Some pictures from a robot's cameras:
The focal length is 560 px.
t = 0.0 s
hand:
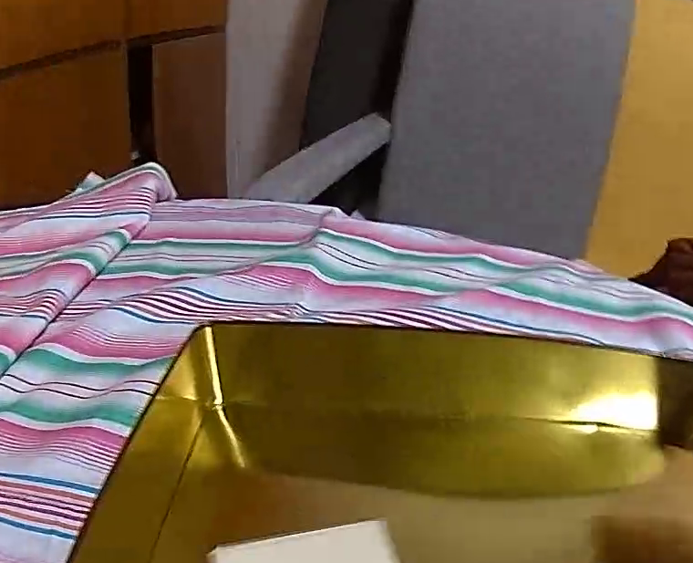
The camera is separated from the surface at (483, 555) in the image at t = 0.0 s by twenty centimetres.
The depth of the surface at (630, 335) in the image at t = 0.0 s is thirty-five centimetres.
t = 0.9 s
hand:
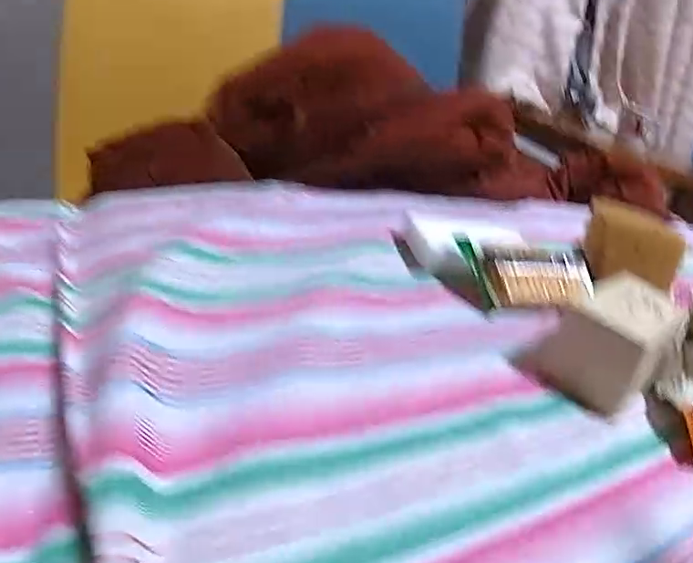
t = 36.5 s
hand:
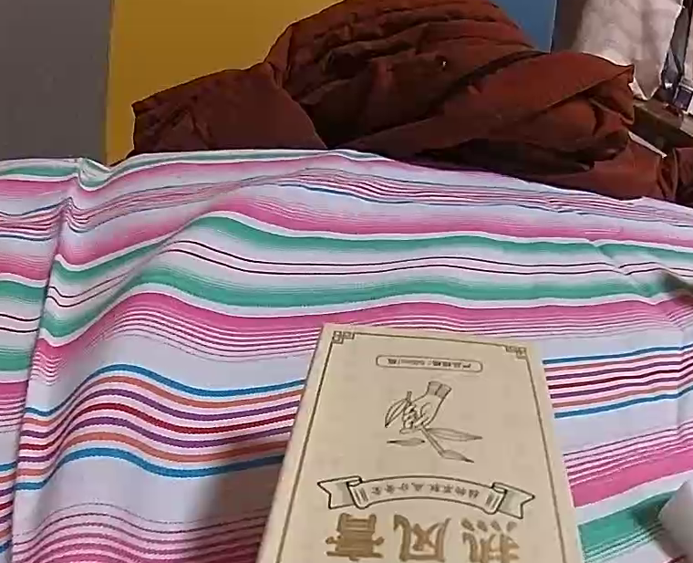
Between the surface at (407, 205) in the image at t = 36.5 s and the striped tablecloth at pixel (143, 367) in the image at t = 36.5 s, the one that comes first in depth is the striped tablecloth at pixel (143, 367) in the image at t = 36.5 s.
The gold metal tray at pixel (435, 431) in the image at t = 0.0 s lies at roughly twenty-seven centimetres from the camera.
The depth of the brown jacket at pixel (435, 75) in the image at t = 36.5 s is thirty-eight centimetres.
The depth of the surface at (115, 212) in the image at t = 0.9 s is forty-two centimetres.
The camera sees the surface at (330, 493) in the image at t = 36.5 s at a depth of nine centimetres.
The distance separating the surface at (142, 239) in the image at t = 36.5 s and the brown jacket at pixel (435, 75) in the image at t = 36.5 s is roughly twenty-four centimetres.
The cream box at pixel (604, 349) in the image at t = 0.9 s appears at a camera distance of twenty-seven centimetres.
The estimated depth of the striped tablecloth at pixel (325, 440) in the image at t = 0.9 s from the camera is twenty-two centimetres.
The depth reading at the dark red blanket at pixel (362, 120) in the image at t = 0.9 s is forty-seven centimetres.
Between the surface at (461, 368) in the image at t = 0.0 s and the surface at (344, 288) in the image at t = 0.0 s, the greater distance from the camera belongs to the surface at (344, 288) in the image at t = 0.0 s.
